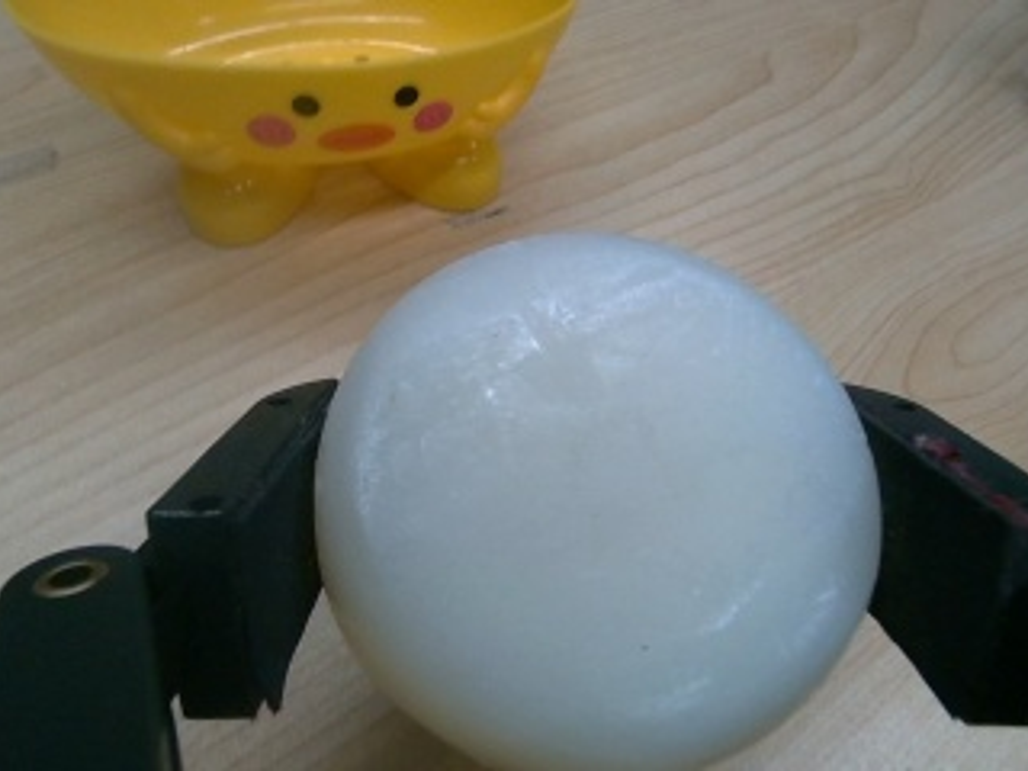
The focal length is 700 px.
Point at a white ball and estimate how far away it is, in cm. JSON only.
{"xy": [599, 496], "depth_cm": 7.2}
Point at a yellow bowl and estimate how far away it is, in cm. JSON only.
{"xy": [277, 88], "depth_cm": 13.9}
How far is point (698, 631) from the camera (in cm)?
6.8
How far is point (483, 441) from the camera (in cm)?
7.4
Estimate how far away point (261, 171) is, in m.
0.18
